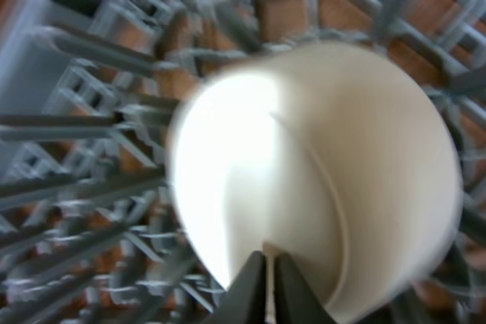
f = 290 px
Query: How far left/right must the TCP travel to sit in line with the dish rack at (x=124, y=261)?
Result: Estimate: 10.5 cm left.
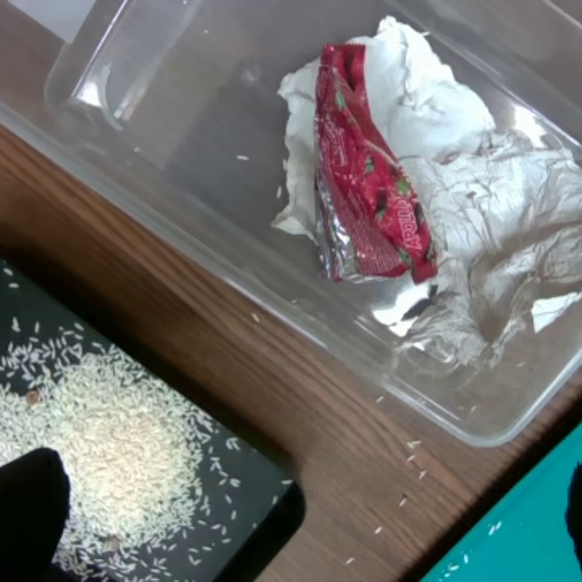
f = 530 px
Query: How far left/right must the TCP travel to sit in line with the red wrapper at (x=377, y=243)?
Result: Estimate: 3.1 cm right.
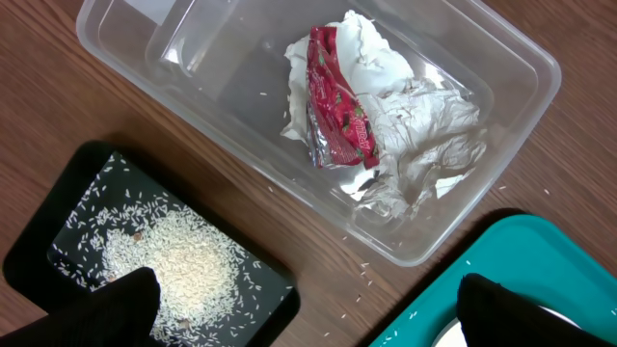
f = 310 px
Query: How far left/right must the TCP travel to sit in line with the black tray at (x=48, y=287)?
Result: Estimate: 29.4 cm left.
